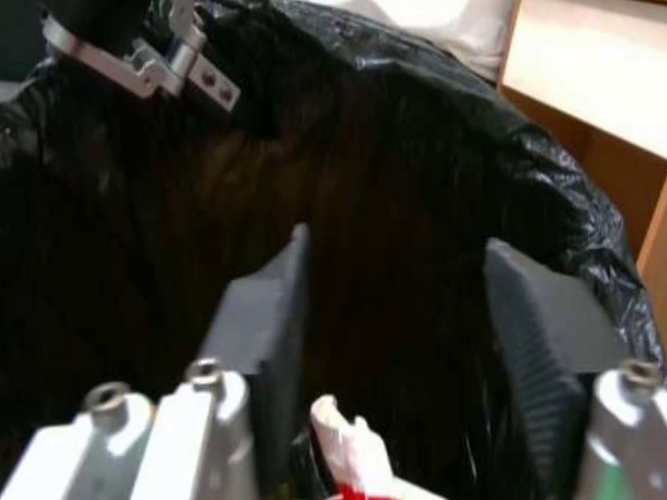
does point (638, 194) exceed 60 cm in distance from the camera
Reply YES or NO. YES
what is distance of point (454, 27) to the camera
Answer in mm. 864 mm
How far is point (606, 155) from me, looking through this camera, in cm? 99.8 cm
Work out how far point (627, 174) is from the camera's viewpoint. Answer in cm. 95.6 cm
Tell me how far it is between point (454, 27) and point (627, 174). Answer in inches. 17.5 in
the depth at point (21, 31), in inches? 27.0 in
